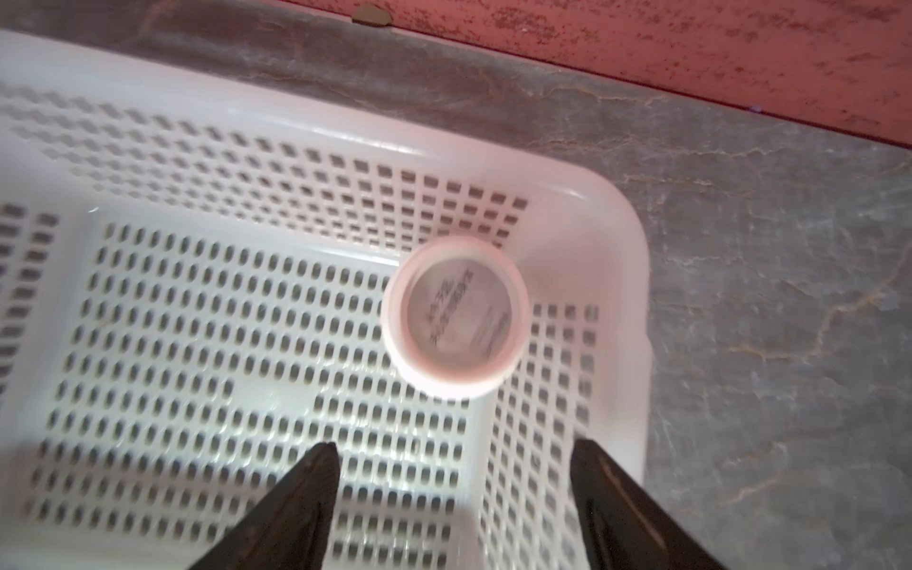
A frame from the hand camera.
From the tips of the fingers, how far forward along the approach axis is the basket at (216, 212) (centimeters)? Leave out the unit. 13.4
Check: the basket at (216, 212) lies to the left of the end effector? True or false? True
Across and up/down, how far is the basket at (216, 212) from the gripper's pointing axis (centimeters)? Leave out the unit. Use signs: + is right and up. [-14.8, 3.3]
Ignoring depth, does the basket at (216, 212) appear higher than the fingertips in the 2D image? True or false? True
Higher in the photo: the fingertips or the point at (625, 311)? The point at (625, 311)
